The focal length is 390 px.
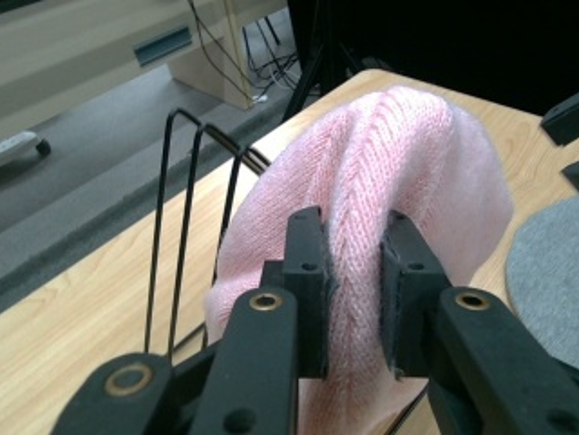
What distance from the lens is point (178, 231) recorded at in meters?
0.399

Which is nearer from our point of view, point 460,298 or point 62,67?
point 460,298

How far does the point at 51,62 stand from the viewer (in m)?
1.122

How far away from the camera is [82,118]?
5.858 ft

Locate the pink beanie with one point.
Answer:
[393,182]

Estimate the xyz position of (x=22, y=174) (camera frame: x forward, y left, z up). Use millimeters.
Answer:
(1541, 1021, 163)

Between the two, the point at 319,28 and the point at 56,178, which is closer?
the point at 319,28

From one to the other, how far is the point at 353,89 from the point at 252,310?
523 mm

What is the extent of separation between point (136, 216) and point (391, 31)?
1051 mm

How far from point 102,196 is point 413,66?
3.857 ft

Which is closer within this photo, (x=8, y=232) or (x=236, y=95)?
(x=8, y=232)

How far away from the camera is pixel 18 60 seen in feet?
3.504

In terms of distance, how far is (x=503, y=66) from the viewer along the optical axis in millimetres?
1142

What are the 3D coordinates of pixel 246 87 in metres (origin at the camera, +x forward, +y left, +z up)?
(1.658, 0.176, 0.544)

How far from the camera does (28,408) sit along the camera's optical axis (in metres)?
0.292

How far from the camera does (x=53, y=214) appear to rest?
1353 mm

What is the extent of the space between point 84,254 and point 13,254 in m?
0.238

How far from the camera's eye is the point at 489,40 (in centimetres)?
112.2
